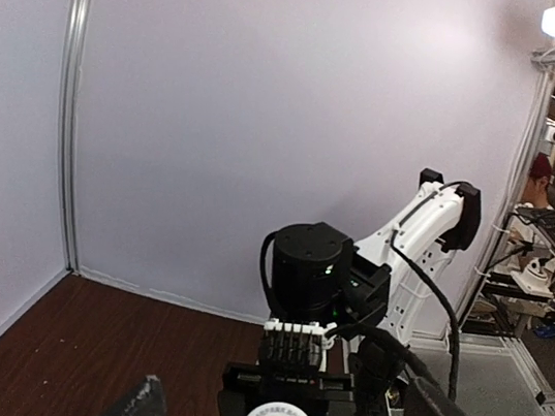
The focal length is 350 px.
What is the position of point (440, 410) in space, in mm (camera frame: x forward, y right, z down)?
(68, 40, 49)

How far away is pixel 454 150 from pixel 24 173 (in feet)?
2.950

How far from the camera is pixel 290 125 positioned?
67.2cm

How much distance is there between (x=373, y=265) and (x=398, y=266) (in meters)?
0.029

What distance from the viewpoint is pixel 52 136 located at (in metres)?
0.671

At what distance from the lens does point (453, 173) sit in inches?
26.02

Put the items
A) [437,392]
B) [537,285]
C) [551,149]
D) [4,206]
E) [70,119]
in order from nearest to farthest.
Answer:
[437,392] → [4,206] → [551,149] → [70,119] → [537,285]

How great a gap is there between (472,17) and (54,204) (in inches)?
40.21

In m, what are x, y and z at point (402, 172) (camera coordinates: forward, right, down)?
(0.675, 0.254, -0.073)

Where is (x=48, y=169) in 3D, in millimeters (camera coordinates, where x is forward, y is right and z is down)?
(682, -530, -92)

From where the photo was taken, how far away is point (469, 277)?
0.729 metres

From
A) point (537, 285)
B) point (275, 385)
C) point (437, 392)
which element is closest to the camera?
point (437, 392)

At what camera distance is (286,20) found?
0.606m

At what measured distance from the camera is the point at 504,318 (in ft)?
3.062

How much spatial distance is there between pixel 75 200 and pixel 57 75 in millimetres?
314

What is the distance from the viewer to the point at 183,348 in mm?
643

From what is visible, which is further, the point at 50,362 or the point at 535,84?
the point at 535,84

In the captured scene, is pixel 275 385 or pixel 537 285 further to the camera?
pixel 537 285

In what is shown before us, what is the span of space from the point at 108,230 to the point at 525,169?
0.984 m

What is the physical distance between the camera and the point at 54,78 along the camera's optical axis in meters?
0.628

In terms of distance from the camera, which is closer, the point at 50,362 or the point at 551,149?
the point at 50,362

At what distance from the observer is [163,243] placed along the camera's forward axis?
2.575 ft

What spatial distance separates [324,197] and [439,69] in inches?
14.01
